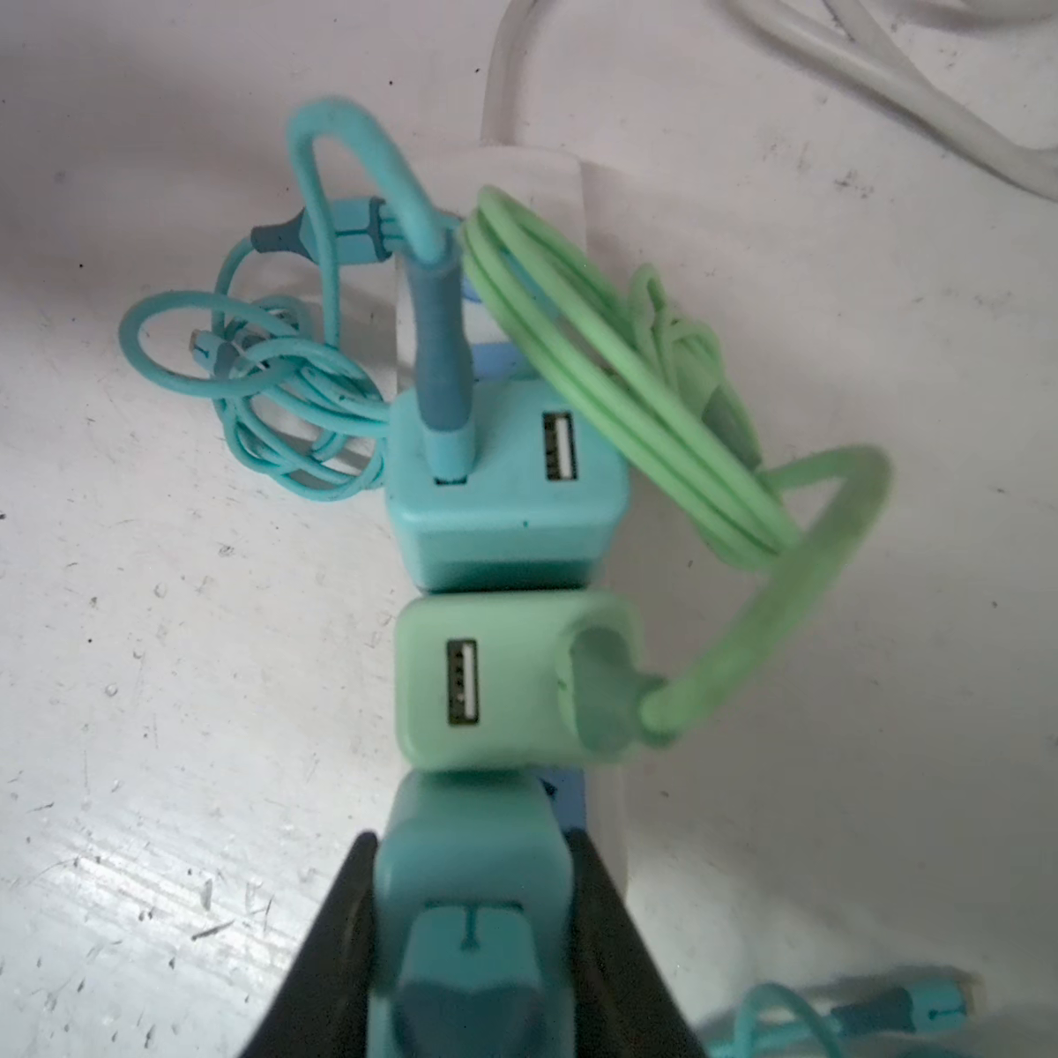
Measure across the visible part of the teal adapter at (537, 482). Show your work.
Actual size ≈ 3.8 cm
Edge pixels: (385, 488), (628, 480)
Size in pixels = √((628 - 385)² + (488 - 480)²) = 243 px
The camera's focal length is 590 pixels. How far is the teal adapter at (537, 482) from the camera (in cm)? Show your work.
Depth = focal length × actual size / size in pixels = 590 × 3.8 / 243 = 9.2 cm
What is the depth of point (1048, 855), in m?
0.152
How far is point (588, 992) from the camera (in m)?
0.065
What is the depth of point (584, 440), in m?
0.096
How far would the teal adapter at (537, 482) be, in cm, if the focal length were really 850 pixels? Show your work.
Depth = focal length × actual size / size in pixels = 850 × 3.8 / 243 = 13.3 cm
